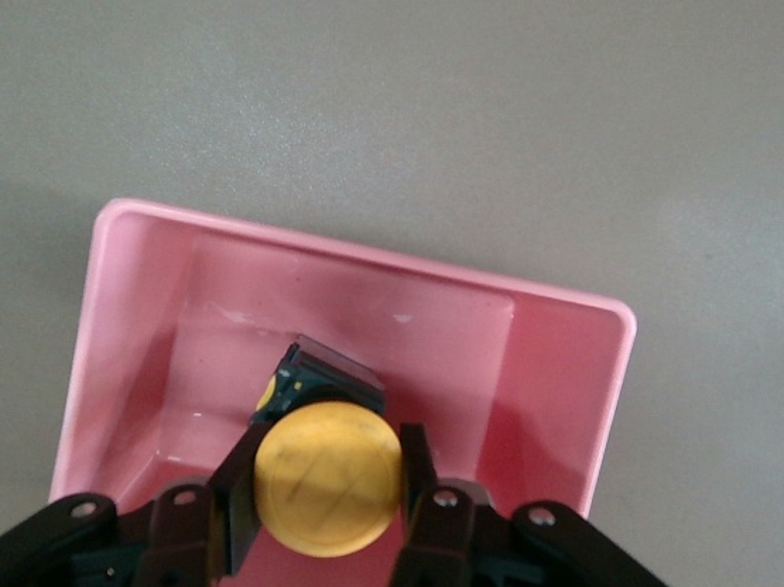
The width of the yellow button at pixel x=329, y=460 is 1.4 in.
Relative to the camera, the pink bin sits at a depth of 8.4 in.
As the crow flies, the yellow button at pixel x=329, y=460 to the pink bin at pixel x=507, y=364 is 4.1 in.
